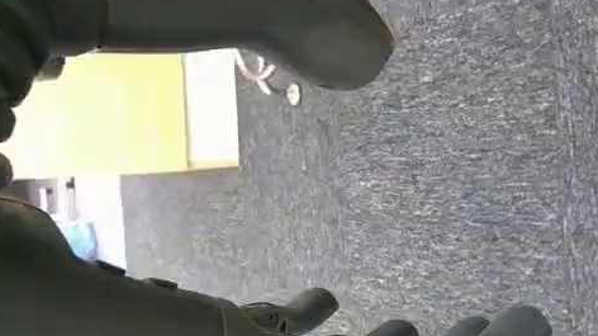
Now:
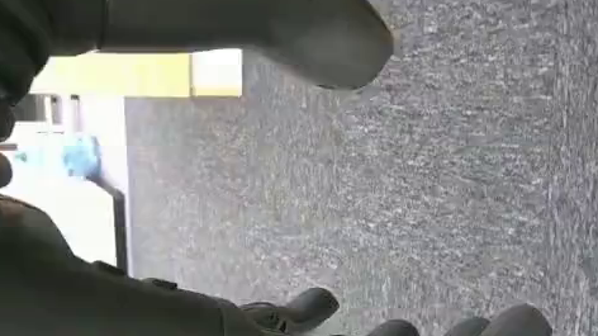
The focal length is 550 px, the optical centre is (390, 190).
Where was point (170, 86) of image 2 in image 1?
[167, 161]
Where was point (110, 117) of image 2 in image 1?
[107, 201]
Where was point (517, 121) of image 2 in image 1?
[523, 158]
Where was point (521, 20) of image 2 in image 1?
[516, 60]
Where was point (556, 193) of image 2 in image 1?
[572, 226]
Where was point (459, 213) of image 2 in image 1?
[472, 259]
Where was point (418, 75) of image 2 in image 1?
[418, 124]
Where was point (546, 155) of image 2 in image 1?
[557, 189]
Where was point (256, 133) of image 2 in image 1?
[256, 201]
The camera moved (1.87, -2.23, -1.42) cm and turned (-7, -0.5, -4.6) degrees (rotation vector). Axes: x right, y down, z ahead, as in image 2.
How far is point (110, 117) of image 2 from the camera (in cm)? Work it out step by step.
Match in image 1: (107, 201)
Lens distortion: small
Without the rotation = (107, 201) rotated by (7, 0.5, 4.6) degrees = (114, 111)
Disparity in y = 111 − 117 = -6 px, too small to triangulate
Estimated depth ≈ 225.0 cm
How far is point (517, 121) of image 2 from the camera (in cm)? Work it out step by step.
Match in image 1: (523, 158)
Lens distortion: small
Without the rotation = (523, 158) rotated by (7, 0.5, 4.6) degrees = (535, 101)
Disparity in y = 101 − 121 = -20 px
Pixels from centre = 101 − 190 = -89 px
Depth = (focal length × move down − pixels from centre × move ahead) ÷ disparity = (550 × (-2.23) − (-89) × (-1.42)) ÷ (-20) = (-1226.5 − 126.38) ÷ (-20) = -1352.88 ÷ (-20) = 67.6 cm
